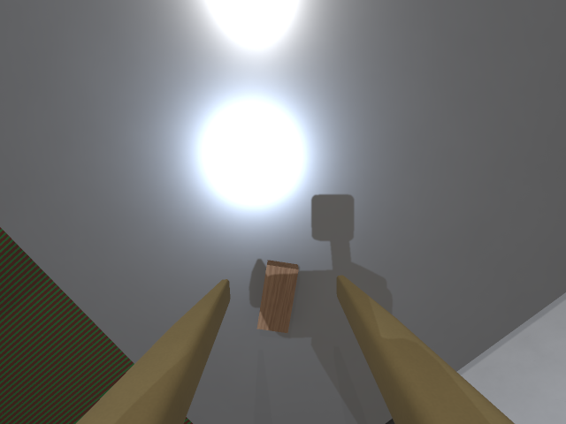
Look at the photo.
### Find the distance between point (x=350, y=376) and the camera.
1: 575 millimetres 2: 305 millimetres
2

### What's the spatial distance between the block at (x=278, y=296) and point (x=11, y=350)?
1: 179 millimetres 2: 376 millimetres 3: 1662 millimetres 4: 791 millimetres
3

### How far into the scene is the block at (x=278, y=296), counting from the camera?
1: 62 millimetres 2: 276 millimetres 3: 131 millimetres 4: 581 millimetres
2

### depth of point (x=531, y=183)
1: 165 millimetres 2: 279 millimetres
2

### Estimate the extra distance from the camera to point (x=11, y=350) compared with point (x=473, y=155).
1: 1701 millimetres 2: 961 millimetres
2

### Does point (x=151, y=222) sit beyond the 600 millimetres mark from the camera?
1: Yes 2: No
2

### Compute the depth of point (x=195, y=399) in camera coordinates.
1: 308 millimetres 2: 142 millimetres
1

